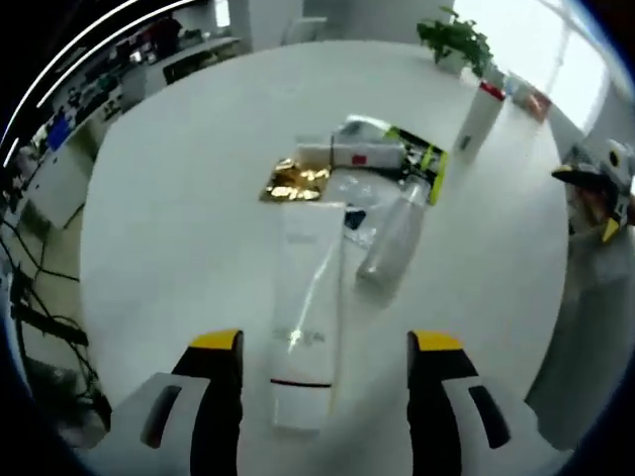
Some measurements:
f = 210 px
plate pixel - can't see any plate
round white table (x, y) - x=178, y=197
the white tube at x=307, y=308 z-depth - 14 cm
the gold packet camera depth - 23 cm
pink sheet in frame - nope
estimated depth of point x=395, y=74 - 46 cm
